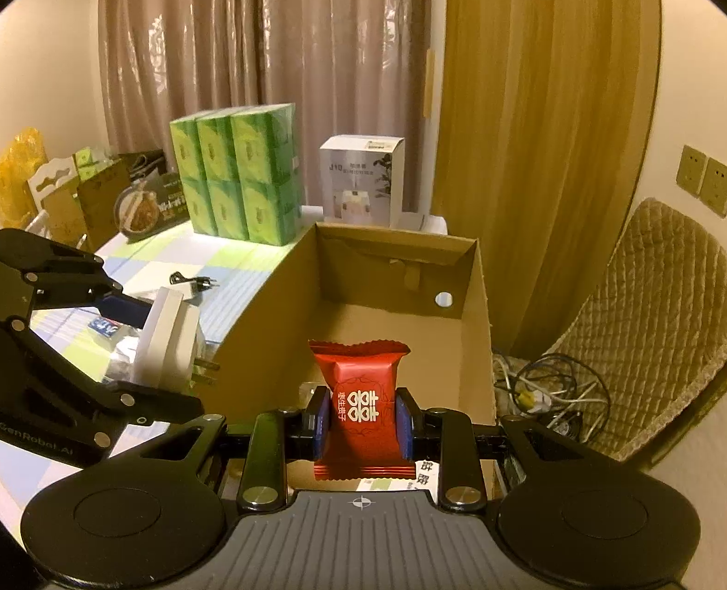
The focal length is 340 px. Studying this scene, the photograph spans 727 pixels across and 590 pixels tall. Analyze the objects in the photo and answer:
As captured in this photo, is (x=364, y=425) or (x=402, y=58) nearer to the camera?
(x=364, y=425)

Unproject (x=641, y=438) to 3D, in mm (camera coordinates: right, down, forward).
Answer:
(481, 238, 411)

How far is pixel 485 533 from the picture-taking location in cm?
4.5

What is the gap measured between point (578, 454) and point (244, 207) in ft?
2.151

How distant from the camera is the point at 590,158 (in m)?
0.608

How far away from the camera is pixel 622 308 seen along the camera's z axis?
577mm

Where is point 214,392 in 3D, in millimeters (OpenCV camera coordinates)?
(-120, 77, 252)

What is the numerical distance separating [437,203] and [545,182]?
257mm

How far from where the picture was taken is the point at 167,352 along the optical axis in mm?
167

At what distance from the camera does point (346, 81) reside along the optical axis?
1.301 m

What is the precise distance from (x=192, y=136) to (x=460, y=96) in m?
0.529

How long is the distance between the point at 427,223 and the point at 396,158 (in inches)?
7.76

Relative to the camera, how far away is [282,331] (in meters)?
0.379

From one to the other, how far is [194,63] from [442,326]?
1671 mm

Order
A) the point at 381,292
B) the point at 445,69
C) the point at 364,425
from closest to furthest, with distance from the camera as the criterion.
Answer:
the point at 364,425 < the point at 381,292 < the point at 445,69

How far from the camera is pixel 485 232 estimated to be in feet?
2.517

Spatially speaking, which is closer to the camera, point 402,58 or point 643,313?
point 643,313

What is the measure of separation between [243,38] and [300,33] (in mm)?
254

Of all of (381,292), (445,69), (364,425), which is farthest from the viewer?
(445,69)

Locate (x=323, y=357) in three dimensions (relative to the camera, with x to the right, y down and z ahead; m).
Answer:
(-0.016, 0.025, 0.137)

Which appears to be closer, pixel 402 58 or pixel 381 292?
pixel 381 292

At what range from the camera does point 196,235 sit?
27.20 inches

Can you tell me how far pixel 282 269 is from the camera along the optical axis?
363mm
